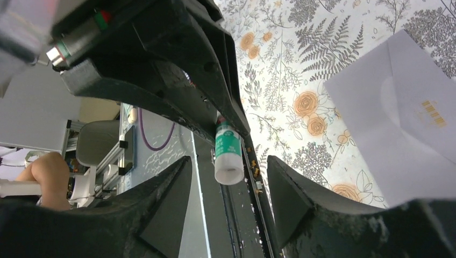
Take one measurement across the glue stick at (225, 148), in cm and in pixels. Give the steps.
Real size ≈ 1.8 cm
Endpoints: (215, 148), (241, 148)
Apparent size = 241 - 215 = 26 px
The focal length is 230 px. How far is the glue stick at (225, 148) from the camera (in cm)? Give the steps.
Distance = focal length × real size / apparent size = 230 × 1.8 / 26 = 15.9 cm
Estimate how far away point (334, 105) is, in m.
0.322
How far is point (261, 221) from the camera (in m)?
0.367
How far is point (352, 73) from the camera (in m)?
0.311
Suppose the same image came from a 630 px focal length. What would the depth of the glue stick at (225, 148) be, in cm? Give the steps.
Distance = focal length × real size / apparent size = 630 × 1.8 / 26 = 43.6 cm
